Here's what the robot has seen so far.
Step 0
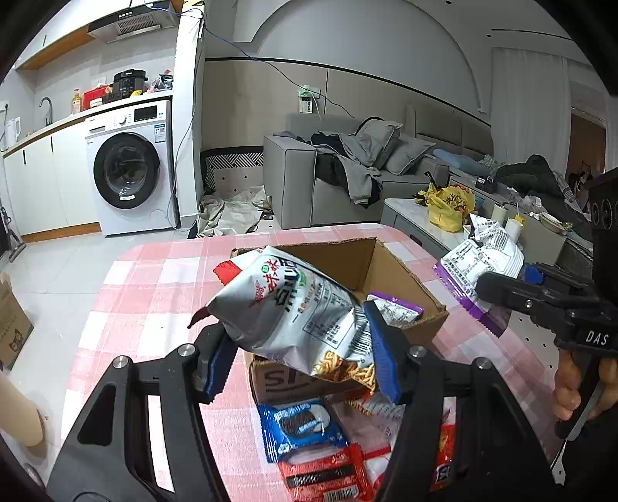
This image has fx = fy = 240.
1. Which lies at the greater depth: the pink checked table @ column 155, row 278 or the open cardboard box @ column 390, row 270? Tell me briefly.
The pink checked table, I'd say.
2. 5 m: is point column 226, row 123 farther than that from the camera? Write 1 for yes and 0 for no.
0
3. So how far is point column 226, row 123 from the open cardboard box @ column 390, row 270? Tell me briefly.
About 2.31 m.
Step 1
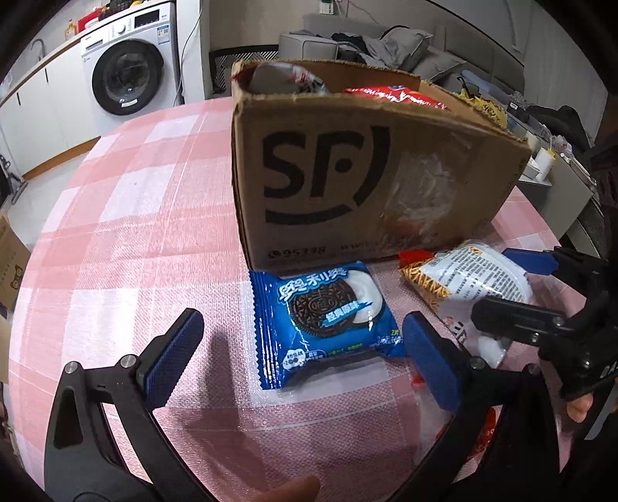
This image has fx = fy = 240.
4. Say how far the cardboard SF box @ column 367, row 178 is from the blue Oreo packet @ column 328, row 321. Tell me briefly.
It comes to 0.09 m.
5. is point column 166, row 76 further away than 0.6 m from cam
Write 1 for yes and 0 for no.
1
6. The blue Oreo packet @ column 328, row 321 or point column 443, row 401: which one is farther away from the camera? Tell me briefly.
My answer is the blue Oreo packet @ column 328, row 321.
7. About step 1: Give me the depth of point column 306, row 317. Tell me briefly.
It's about 0.14 m away.
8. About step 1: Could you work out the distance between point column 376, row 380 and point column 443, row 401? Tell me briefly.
roughly 0.08 m
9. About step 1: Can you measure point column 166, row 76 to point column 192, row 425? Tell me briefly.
Roughly 2.06 m in a straight line.
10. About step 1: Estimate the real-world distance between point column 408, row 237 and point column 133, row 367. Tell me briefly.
0.20 m or so.
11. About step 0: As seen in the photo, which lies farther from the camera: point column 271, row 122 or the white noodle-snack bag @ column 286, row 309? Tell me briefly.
Point column 271, row 122 lies farther out.
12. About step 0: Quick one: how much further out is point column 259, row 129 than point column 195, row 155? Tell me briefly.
About 0.41 m.
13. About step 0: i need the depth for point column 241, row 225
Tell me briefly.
The camera is 2.12 m from point column 241, row 225.
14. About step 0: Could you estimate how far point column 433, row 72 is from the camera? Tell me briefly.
The camera is 2.49 m from point column 433, row 72.
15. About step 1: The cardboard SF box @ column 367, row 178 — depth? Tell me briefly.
The camera is 0.12 m from the cardboard SF box @ column 367, row 178.
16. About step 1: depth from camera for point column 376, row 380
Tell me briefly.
It's about 0.13 m away.
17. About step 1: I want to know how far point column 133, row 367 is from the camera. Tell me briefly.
I'd estimate 0.06 m.
